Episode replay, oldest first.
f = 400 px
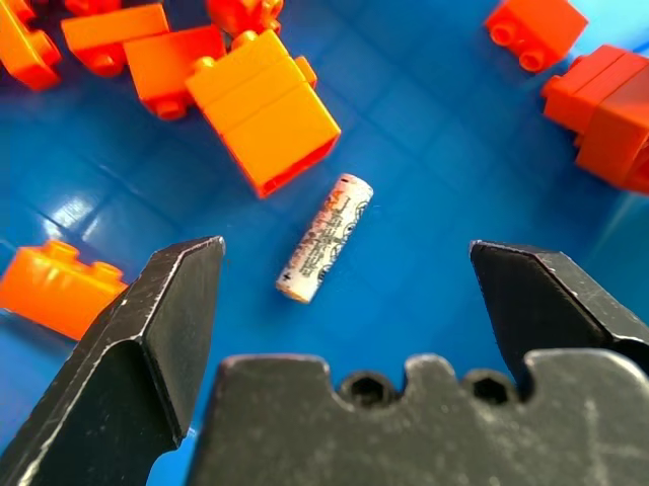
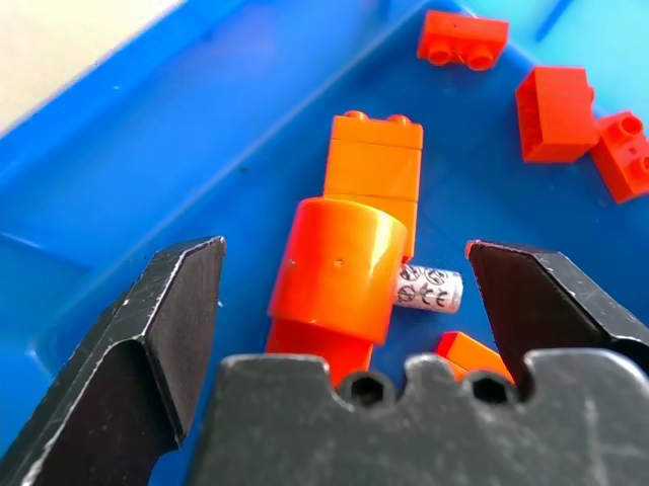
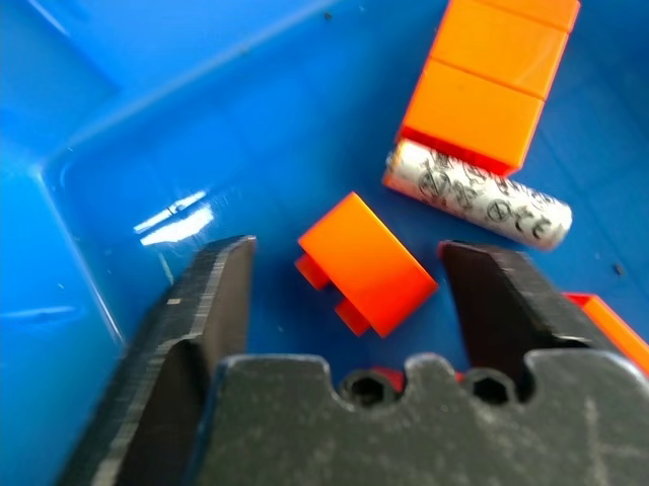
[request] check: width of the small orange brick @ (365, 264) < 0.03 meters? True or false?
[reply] true
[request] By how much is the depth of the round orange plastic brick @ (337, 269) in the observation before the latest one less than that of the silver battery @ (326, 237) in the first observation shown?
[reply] 0.044 meters
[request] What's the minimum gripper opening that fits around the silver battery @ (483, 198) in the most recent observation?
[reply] about 0.013 meters
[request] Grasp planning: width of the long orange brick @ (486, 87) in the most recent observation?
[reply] about 0.021 meters
